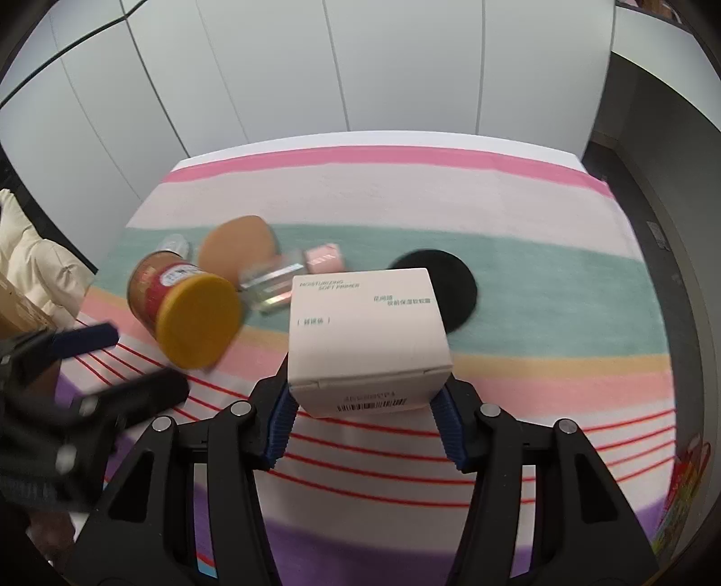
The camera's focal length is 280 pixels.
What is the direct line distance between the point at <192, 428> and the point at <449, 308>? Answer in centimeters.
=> Approximately 13.2 centimeters
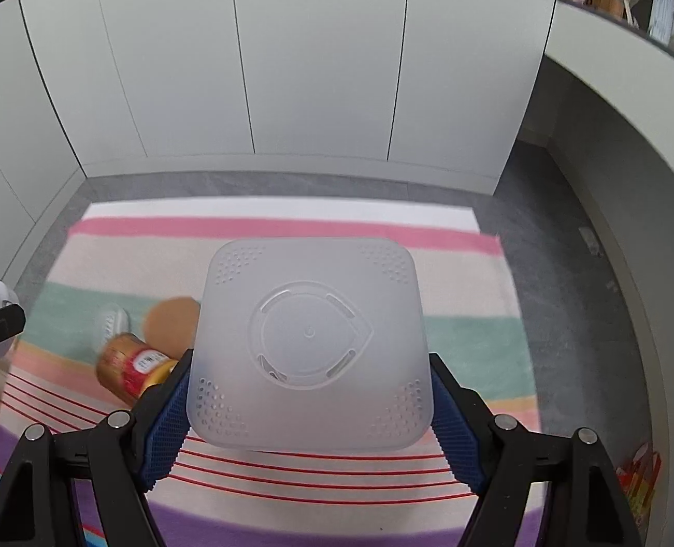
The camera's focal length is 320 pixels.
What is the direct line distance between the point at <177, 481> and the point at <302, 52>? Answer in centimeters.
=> Approximately 97.8 centimeters
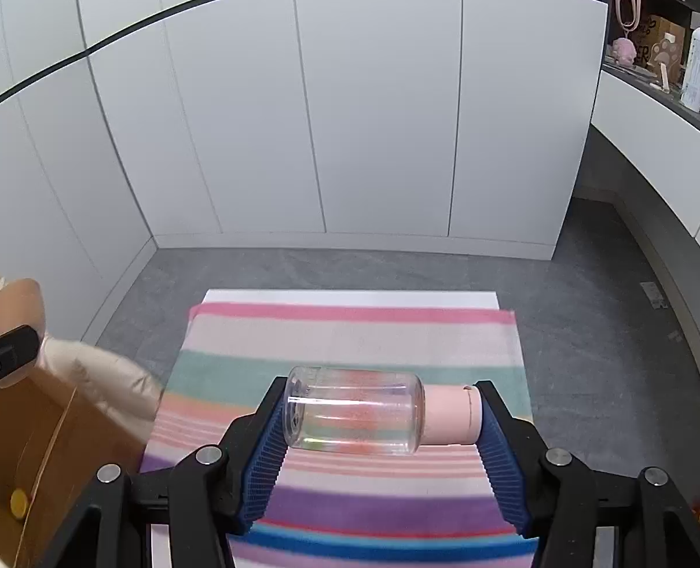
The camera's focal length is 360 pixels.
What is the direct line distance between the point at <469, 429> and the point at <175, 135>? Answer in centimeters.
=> Approximately 141.4 centimeters
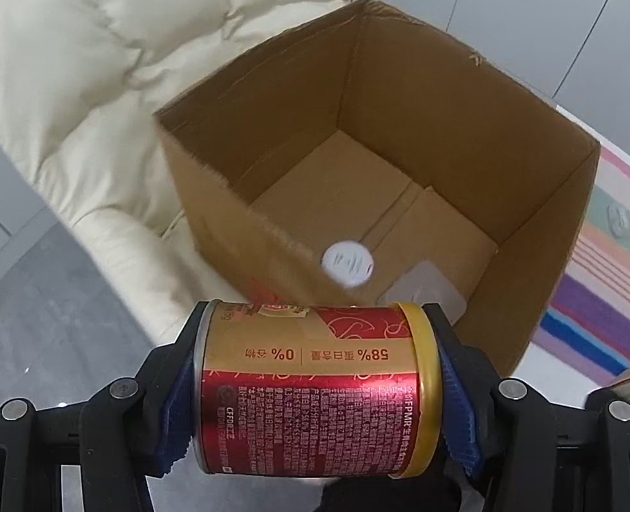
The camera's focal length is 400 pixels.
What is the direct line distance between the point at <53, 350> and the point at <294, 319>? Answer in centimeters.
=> Approximately 92.6 centimeters
